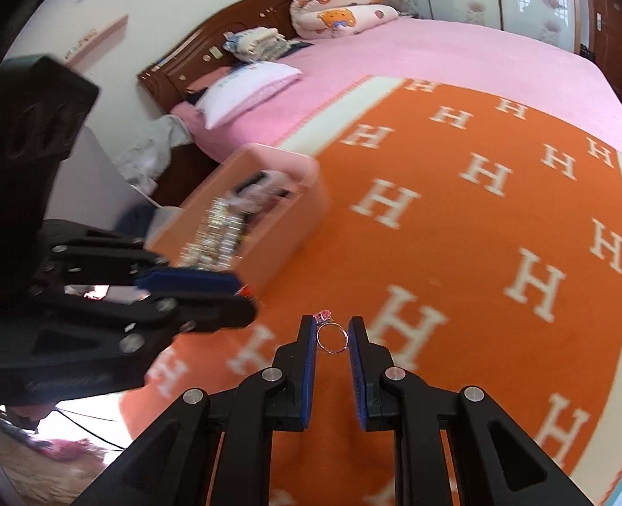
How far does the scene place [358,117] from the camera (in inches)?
12.22

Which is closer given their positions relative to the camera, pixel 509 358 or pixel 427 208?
pixel 509 358

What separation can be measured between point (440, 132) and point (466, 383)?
0.26m

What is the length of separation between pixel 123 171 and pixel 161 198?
0.886 ft

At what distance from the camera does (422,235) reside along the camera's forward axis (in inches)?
7.43

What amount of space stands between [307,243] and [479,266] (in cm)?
14.3

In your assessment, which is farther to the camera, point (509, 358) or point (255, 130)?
point (255, 130)

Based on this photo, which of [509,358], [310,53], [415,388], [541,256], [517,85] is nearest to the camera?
[415,388]

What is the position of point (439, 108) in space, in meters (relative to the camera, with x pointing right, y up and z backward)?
(0.167, 0.196, -0.272)

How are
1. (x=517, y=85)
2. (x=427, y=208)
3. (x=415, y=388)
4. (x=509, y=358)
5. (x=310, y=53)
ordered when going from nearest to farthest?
(x=415, y=388), (x=509, y=358), (x=427, y=208), (x=517, y=85), (x=310, y=53)

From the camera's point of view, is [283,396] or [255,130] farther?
[255,130]

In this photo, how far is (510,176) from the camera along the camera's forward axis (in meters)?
0.18

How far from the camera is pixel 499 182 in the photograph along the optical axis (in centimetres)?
18.6

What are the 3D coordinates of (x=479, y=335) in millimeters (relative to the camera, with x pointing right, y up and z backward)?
(109, -53, -135)

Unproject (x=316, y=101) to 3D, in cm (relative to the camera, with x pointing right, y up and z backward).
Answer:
(0.8, 44.5, -66.6)

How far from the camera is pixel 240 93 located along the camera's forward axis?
755mm

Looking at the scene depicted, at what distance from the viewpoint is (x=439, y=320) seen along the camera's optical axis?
0.15 meters

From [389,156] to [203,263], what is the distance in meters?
0.22

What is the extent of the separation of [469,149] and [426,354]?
0.693 feet

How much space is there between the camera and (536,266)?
0.14 metres

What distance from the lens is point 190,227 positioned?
27.2 cm

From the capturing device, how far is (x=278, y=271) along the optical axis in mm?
220

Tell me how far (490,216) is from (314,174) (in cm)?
15.2
